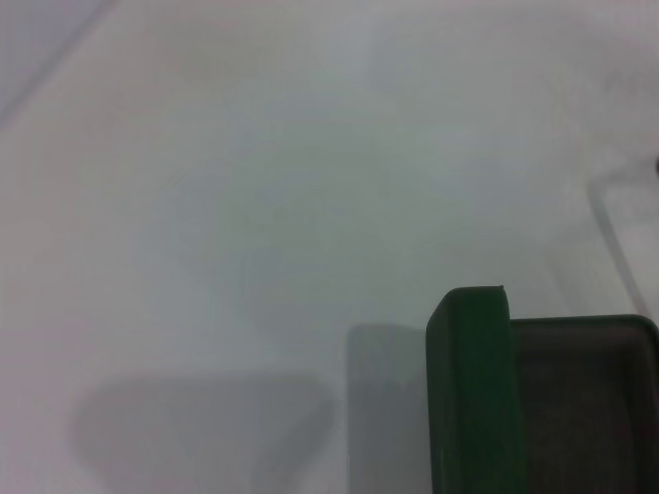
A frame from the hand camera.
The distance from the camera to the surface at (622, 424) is 25.0 cm.
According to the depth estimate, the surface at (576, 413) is 25.3 cm from the camera.
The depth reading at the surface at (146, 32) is 33.1 cm.
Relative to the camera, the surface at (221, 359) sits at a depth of 27.9 cm.
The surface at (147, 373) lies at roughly 28.2 cm from the camera.
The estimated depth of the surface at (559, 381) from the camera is 25.6 cm.
